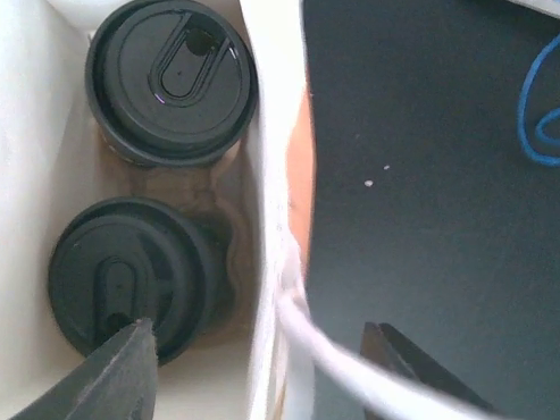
camera-to-spot at (240, 100) distance = 21.8 centimeters
spatial distance the spot at (559, 384) to the spot at (533, 13) = 26.3 centimeters
depth at the spot at (535, 396) = 32.3 centimeters
